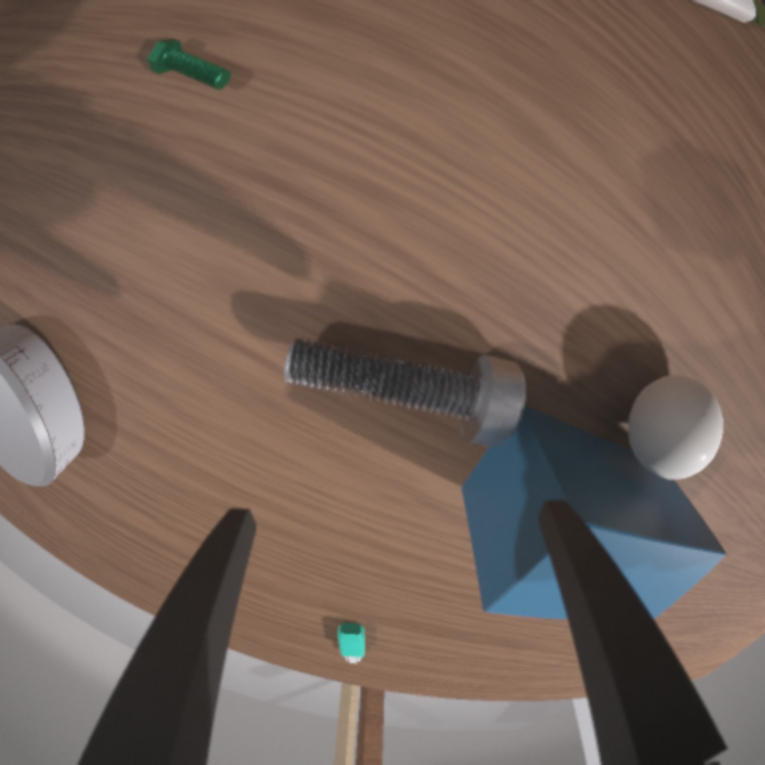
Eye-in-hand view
[request] What is the Euclidean distance from the gripper fingertips to the plug at column 351, row 641?
[reply] 0.198 m
[request] Aligning with the can. Lateral correction? Vertical correction?
[reply] left: 0.164 m and up: 0.008 m
[request] Relative to my fingertips, how far to the side is the bolt at column 419, row 386?
[reply] right: 0.008 m
[request] Please give the horizontal and the vertical move that line up the jaws with the bolt at column 187, row 64.
[reply] left: 0.068 m and up: 0.122 m
[request] The ball relative to the end effector axis, up/down, as seen from the wrist camera?
[reply] up: 0.003 m
[request] I'm teleoperating. How do I nudge the gripper in its own frame to get to the spot at column 600, row 99?
[reply] right: 0.071 m, up: 0.111 m and forward: 0.070 m
